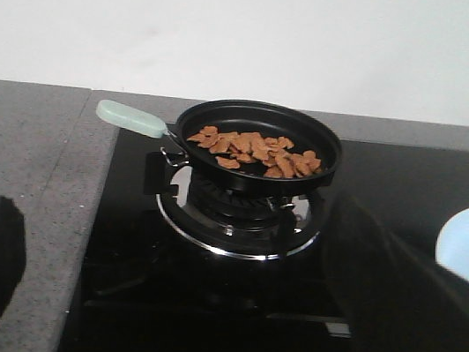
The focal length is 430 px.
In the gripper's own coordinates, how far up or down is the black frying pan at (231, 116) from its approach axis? Down by 3.0 inches.
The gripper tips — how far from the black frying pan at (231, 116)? 15.3 inches.
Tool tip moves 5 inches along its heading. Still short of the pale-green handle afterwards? Yes.
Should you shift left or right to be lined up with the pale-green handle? Left.
